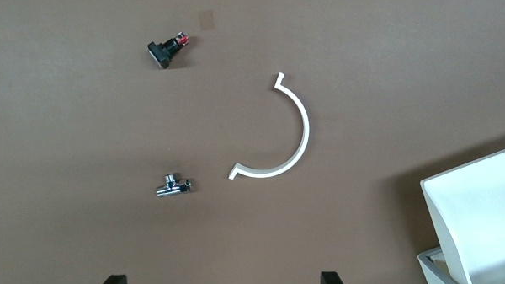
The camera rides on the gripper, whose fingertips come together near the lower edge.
Lateral offset, tool tip to the curved white strip? Write numbers in words. Right by seven millimetres
Measured only along the gripper's pointing direction, how far away from the fingertips is the curved white strip? Write numbers in words. Three hundred ninety-four millimetres
